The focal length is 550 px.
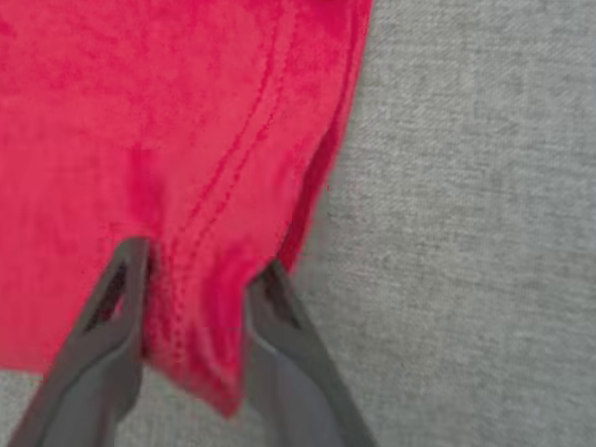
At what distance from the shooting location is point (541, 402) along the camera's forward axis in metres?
0.109

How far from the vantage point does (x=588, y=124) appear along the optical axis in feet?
0.366

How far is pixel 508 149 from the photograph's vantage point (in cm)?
11.3

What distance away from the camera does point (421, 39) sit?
11.7 centimetres

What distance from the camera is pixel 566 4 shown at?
0.114 meters

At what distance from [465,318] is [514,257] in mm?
14

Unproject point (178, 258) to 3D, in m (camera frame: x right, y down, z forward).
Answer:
(-0.023, 0.007, 0.104)

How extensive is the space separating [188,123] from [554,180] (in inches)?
2.81

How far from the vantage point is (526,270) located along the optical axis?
0.363 feet

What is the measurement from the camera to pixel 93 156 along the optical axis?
0.116 metres

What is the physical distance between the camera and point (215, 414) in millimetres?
116

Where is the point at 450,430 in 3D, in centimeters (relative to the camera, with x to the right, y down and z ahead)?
(2.7, 3.8, 11.0)

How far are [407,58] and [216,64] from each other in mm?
39

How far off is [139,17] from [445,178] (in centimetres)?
7.6

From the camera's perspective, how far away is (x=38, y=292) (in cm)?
11.2

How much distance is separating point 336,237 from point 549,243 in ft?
0.124

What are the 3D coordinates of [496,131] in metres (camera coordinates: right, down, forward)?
(0.037, -0.018, 0.113)

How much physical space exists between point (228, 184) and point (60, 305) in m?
0.045
